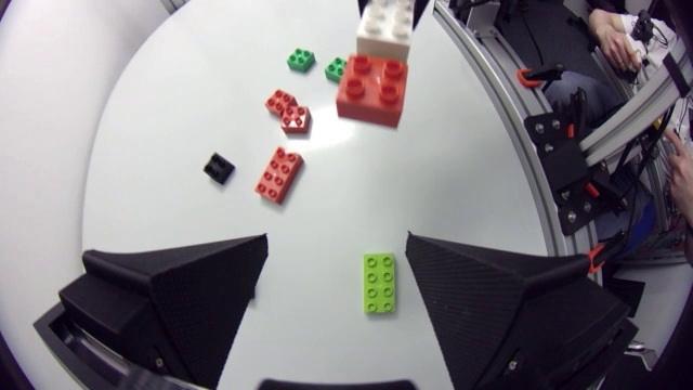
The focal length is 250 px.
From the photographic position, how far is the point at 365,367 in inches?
8.43

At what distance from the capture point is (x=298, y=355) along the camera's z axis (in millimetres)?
227

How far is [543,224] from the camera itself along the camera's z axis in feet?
0.75

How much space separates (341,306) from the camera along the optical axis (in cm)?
24.3

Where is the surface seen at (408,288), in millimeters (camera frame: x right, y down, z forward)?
(80, 122, 239)

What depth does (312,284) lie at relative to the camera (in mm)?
255

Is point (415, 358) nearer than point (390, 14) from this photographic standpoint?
No

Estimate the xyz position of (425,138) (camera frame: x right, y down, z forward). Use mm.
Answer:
(113, -48, 293)

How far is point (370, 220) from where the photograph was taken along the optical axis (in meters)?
0.27

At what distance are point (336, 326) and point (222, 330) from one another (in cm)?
20.8

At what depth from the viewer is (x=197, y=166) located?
1.071 ft

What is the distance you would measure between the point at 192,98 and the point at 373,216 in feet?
1.22

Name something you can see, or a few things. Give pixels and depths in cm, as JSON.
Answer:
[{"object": "lime brick", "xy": [380, 283], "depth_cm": 22.7}]

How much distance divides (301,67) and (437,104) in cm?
20.5

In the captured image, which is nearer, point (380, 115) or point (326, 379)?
point (380, 115)

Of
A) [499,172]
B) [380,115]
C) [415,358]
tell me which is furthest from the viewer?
[499,172]

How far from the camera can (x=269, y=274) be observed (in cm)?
26.4
